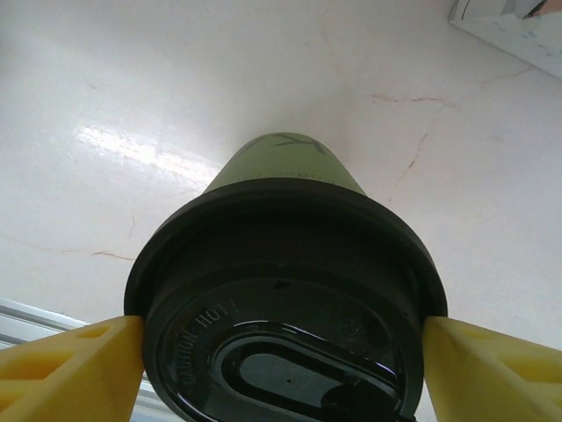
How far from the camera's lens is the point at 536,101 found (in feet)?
0.56

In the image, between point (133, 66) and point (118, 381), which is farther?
point (133, 66)

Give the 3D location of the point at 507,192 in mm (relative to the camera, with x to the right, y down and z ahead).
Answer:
(130, -10, 195)

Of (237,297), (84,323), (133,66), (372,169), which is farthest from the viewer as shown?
(84,323)

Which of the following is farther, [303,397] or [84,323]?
[84,323]

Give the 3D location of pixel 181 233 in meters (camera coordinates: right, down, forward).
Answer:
(-0.023, 0.005, 0.083)

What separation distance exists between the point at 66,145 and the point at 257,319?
0.17 meters

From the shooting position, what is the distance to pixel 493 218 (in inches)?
7.98

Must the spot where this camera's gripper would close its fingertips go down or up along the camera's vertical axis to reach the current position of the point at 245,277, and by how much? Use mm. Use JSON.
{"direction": "up", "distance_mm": 20}

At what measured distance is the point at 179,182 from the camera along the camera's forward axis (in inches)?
7.72

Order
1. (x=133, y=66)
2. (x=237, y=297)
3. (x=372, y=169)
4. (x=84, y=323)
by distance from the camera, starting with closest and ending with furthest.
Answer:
(x=237, y=297) < (x=133, y=66) < (x=372, y=169) < (x=84, y=323)

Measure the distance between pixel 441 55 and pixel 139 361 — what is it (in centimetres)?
17.7

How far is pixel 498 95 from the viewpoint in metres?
0.17

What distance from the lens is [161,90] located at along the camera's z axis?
0.17 meters

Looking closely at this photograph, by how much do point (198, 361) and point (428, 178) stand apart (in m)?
0.16

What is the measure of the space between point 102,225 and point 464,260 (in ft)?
0.74

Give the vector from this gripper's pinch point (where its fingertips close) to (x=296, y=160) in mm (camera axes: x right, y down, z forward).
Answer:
(4, -51, 25)

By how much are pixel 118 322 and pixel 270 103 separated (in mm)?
127

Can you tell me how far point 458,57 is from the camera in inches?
6.45

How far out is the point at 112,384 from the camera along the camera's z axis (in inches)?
3.04

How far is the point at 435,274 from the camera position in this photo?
8.5 cm

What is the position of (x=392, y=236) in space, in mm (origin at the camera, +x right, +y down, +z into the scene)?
(26, 6, 80)

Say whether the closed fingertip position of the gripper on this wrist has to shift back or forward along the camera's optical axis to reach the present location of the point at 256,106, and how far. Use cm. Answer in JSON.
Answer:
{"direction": "forward", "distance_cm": 8.2}

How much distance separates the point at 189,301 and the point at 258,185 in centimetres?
3.0

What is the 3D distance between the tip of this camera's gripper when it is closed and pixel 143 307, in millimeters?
39

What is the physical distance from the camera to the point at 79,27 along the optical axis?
16.1 cm

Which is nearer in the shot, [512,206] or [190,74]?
[190,74]
